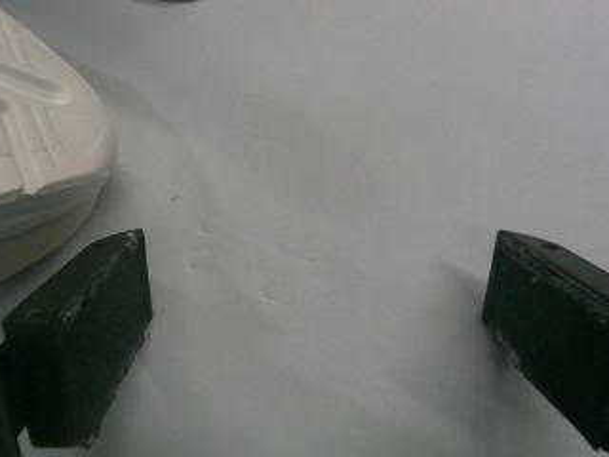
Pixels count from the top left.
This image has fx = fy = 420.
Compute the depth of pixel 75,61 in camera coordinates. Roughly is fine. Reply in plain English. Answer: From the lens, pixel 75,61 is about 14 cm away.
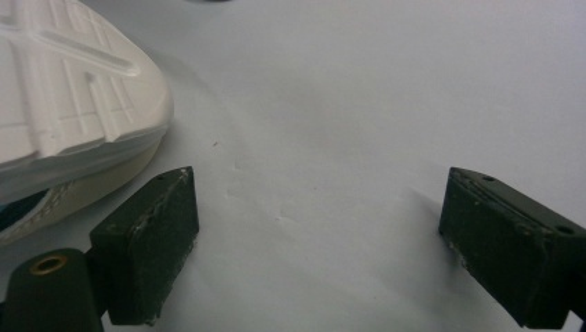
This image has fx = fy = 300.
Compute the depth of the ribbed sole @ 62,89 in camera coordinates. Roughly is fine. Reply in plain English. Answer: From the lens, the ribbed sole @ 62,89 is about 7 cm away.
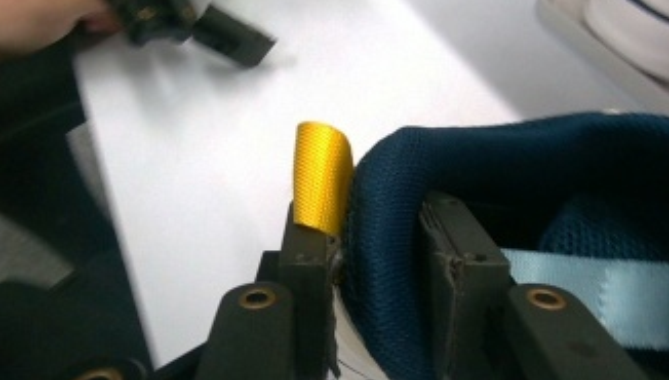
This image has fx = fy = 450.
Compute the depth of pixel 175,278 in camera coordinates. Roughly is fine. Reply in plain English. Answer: From the lens, pixel 175,278 is about 20 cm away.
